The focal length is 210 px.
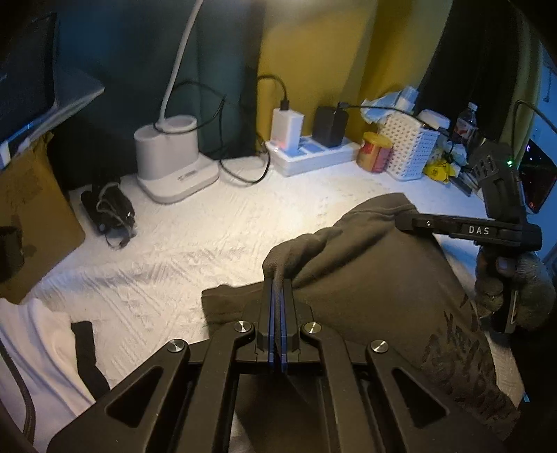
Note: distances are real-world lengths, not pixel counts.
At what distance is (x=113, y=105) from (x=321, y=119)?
30.9 centimetres

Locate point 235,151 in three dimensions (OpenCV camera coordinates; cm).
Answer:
(-6.6, -12.4, 32.1)

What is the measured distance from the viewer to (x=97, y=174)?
0.219m

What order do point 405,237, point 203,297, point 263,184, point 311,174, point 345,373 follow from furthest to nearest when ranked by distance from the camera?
point 311,174 > point 263,184 > point 405,237 > point 203,297 > point 345,373

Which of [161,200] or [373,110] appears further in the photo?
[373,110]

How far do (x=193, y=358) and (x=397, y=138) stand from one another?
41.4cm

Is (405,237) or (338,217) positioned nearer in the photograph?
(405,237)

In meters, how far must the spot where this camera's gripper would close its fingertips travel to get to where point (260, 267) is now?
0.061

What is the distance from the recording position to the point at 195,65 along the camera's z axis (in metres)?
0.190

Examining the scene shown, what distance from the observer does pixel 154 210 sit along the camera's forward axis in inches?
8.59

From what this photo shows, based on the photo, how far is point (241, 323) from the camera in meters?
0.080

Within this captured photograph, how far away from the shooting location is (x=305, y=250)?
0.506 feet

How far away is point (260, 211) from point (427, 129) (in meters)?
0.327

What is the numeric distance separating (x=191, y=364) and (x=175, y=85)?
0.279 meters

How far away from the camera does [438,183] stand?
0.373 meters

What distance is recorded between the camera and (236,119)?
0.935ft

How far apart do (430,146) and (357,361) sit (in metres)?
0.421

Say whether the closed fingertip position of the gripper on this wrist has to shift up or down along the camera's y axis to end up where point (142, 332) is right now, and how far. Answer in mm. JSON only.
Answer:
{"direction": "down", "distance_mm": 45}

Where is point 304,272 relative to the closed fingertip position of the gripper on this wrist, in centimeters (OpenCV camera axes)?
(2.0, -0.4, 2.0)

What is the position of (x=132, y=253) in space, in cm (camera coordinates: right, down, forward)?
(-14.1, 2.3, 17.3)

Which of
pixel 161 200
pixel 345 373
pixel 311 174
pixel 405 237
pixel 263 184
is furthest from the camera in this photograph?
pixel 311 174

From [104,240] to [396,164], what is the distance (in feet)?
1.500

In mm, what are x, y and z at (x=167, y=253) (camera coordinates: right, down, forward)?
(-101, 22, 178)

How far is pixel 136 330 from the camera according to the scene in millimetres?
128

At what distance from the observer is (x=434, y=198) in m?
0.328

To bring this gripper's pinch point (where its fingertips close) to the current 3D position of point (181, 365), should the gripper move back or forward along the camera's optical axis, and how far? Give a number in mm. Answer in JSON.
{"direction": "back", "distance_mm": 74}

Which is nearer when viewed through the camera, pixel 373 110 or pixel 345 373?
pixel 345 373
